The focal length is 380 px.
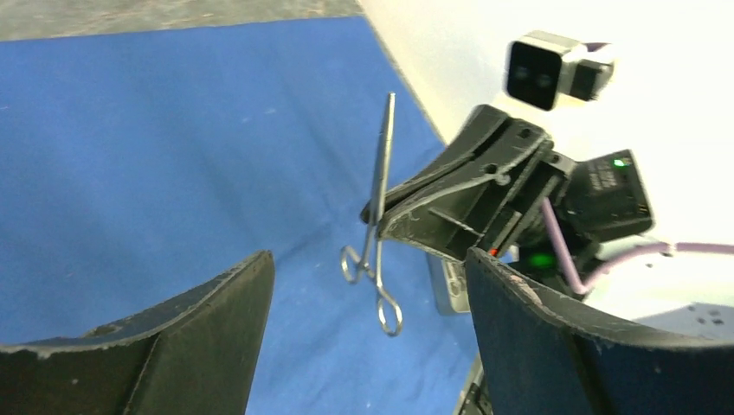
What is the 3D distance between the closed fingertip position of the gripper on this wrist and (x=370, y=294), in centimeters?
34.4

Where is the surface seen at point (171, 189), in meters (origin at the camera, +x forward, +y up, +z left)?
(0.361, 0.018, 0.195)

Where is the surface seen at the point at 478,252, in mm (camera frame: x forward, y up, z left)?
(133, -16, -37)

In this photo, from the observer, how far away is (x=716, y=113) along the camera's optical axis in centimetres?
58.1

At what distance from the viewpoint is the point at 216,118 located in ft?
1.395

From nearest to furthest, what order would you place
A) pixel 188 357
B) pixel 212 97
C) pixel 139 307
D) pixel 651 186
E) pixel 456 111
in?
1. pixel 188 357
2. pixel 139 307
3. pixel 212 97
4. pixel 651 186
5. pixel 456 111

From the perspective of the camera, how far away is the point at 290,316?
0.395 meters

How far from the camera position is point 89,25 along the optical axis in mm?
368

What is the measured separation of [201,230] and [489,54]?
615 millimetres

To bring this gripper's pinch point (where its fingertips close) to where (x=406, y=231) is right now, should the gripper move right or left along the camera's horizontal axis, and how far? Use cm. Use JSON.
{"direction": "right", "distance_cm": 2.1}

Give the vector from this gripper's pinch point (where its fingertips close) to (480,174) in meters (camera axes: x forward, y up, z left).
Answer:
(0.073, 0.039, -0.066)

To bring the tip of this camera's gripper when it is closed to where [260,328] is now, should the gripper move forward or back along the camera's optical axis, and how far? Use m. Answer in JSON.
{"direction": "back", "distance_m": 0.020}

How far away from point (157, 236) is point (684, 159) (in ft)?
2.578

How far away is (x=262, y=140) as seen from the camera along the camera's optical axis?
457mm

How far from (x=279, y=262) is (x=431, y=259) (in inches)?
10.50

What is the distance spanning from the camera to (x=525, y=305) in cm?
8.8

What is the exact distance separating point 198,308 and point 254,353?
42mm

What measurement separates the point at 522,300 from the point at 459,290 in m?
0.532

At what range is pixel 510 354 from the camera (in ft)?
0.324

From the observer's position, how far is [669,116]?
0.613m

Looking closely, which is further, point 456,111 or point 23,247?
point 456,111

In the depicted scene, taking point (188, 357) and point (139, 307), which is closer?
point (188, 357)

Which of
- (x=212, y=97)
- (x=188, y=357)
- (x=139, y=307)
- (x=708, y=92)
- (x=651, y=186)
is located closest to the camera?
(x=188, y=357)

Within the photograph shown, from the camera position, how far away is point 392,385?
0.452 meters

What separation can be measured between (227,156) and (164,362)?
37.9 cm

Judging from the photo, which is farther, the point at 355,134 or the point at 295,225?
the point at 355,134

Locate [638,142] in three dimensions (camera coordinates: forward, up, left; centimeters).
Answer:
(65.1, 11.7, -46.6)
